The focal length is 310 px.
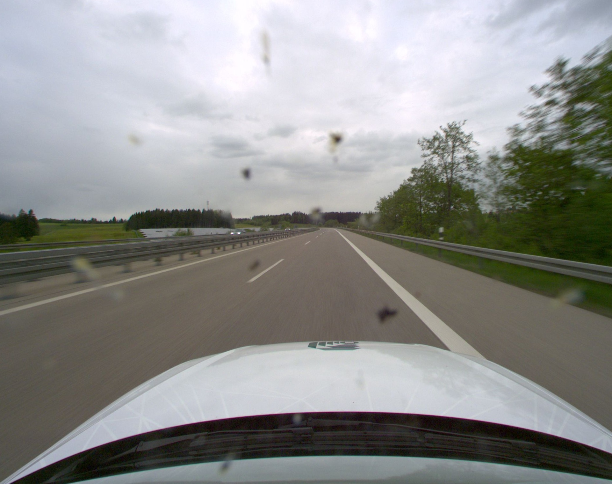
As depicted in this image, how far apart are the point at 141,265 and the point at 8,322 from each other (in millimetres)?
8986

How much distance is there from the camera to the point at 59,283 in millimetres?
9567

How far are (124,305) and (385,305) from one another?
5.11 meters

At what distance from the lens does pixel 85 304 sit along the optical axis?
6671 mm

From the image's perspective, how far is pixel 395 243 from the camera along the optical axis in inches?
988

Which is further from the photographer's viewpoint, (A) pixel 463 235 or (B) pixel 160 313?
(A) pixel 463 235

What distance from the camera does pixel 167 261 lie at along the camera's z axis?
15427mm

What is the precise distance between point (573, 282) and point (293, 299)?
6.47m

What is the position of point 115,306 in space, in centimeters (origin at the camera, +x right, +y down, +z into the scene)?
(-375, 124, 652)

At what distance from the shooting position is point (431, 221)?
37532 millimetres

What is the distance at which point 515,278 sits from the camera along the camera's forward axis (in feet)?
26.4

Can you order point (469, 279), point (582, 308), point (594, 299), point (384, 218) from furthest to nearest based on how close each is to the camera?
point (384, 218) → point (469, 279) → point (594, 299) → point (582, 308)

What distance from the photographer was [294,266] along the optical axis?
12.1 m

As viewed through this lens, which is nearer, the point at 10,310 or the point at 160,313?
the point at 160,313

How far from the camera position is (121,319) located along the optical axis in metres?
5.53

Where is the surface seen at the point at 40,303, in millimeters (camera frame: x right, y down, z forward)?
(-5455, 1220, 6924)

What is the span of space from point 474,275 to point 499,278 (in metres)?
0.79

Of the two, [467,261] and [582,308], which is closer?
[582,308]

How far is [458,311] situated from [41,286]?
1068cm

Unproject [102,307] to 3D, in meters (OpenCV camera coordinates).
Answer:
(-3.89, 1.23, 6.36)

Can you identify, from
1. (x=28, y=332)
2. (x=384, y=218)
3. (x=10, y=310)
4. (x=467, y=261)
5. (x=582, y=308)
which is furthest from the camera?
(x=384, y=218)

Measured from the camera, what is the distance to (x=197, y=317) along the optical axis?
215 inches

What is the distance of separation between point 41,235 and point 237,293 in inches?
1368
